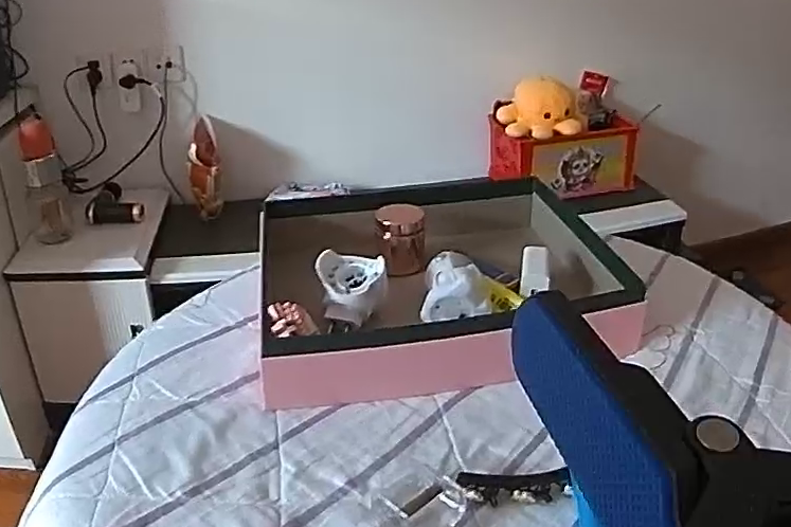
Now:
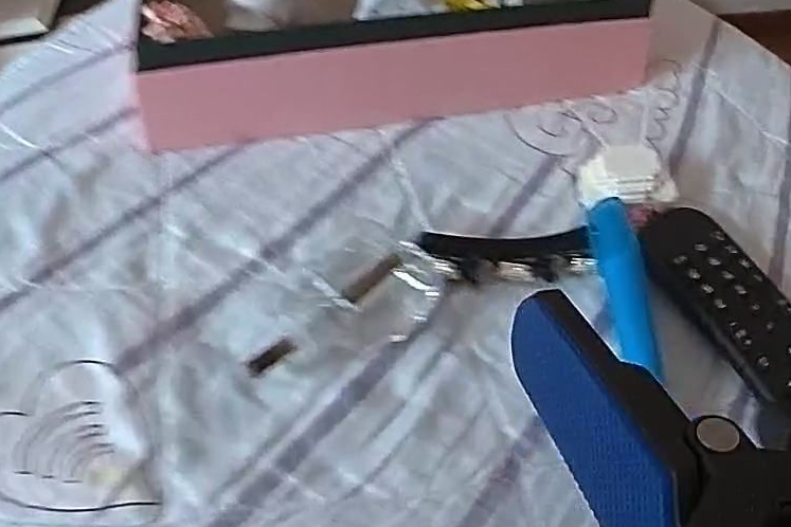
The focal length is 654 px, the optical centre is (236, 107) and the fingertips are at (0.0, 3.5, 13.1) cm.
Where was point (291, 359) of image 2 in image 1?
out of view
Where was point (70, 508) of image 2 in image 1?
out of view
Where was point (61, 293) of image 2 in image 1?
[208, 504]
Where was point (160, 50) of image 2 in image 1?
[280, 342]
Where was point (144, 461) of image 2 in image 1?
out of view
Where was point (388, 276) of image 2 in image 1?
[433, 499]
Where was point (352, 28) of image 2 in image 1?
[418, 328]
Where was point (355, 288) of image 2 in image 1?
[410, 505]
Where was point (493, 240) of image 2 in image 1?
[508, 476]
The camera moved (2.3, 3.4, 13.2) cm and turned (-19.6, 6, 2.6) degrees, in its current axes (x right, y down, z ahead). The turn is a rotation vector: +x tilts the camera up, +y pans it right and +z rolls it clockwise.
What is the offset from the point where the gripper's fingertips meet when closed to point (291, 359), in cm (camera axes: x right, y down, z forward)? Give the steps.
Same point in image 1: out of view, so can't triangulate
Estimated depth ≈ 21.4 cm
Right of the camera ≈ 1.9 cm
Down from the camera ≈ 8.7 cm
Offset = (right, down, depth) - fingertips = (1.9, 8.7, 21.4) - (0.0, 3.5, 13.1) = (1.9, 5.2, 8.3) cm
Between the fingers? no
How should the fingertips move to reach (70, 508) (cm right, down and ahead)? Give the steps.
Same point in image 1: out of view, so can't triangulate
Estimated depth ≈ 17.0 cm
Right of the camera ≈ -5.1 cm
Down from the camera ≈ 12.4 cm
Offset = (right, down, depth) - fingertips = (-5.1, 12.4, 17.0) - (0.0, 3.5, 13.1) = (-5.1, 8.9, 3.9) cm
Between the fingers? no
